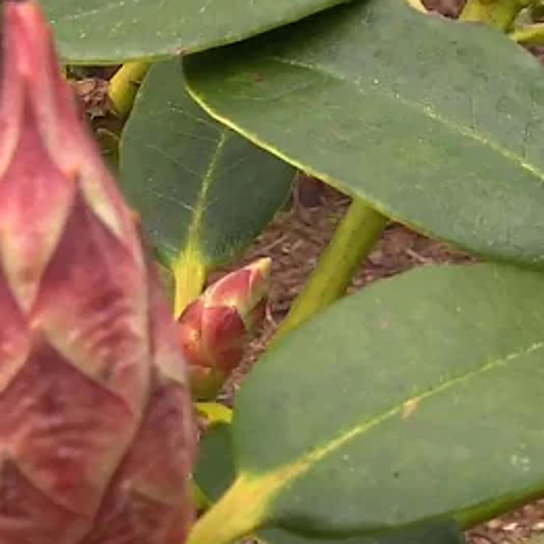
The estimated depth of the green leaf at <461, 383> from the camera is 252mm.
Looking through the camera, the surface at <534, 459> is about 242mm away.
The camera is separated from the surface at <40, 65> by 209mm.
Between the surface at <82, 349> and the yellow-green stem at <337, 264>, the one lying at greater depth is the yellow-green stem at <337, 264>.
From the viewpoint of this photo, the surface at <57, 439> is 210mm away.
